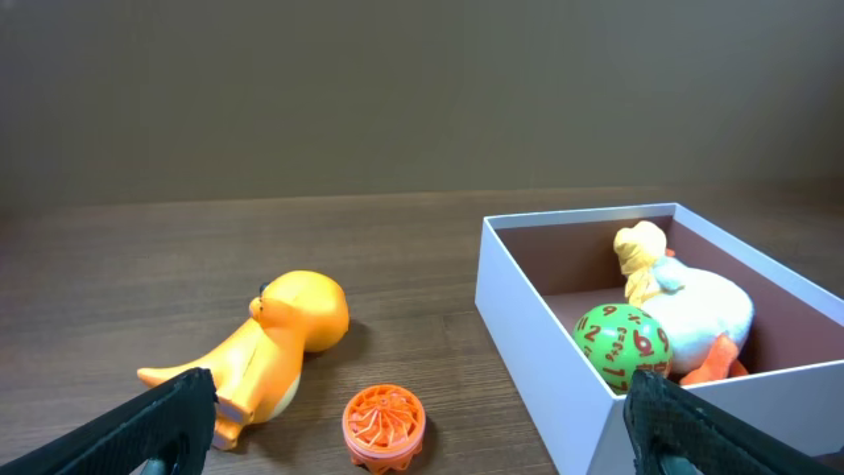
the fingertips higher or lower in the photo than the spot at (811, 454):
higher
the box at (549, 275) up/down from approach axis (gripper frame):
down 13.7cm
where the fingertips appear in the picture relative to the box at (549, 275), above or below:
below
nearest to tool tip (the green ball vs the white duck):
the green ball
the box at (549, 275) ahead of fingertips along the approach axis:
27.8cm
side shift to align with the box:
right 11.9cm
